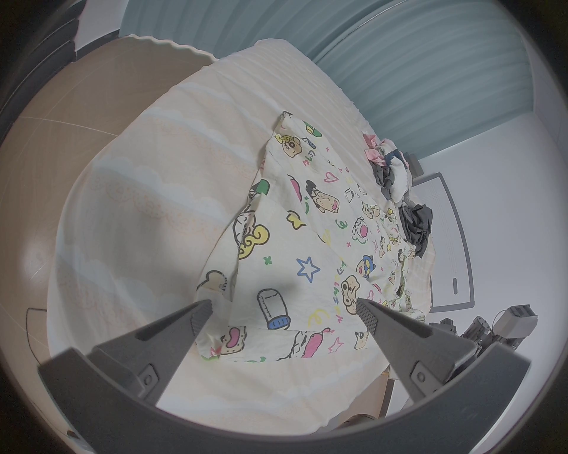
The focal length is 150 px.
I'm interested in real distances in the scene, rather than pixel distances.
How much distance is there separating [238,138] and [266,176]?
5.6 cm

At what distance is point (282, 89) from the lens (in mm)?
271

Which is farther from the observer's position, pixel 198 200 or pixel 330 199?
pixel 330 199

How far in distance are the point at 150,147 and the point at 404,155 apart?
2.371 metres

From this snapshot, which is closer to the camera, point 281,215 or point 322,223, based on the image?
point 281,215

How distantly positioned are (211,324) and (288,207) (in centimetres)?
12.4

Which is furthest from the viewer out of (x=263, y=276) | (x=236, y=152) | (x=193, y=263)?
(x=236, y=152)

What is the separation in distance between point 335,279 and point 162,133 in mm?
247

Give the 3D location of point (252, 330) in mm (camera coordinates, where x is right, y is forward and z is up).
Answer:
(-25, 103, -80)

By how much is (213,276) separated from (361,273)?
214 millimetres

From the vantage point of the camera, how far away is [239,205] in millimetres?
137

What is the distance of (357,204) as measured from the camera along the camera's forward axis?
0.876ft

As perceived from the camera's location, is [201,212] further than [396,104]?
No

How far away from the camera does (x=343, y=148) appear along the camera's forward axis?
1.182ft

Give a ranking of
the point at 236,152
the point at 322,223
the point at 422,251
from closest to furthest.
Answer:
the point at 236,152 < the point at 322,223 < the point at 422,251

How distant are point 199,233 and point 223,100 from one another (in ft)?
0.604

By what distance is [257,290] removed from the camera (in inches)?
4.66

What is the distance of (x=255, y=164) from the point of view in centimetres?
16.2

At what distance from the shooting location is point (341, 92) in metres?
0.746

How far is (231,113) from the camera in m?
0.163

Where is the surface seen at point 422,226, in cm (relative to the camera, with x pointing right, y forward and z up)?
(67.1, 58.7, 0.0)

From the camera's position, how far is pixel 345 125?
0.461 meters

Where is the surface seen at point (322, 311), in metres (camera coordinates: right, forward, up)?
(0.042, 0.153, -0.094)
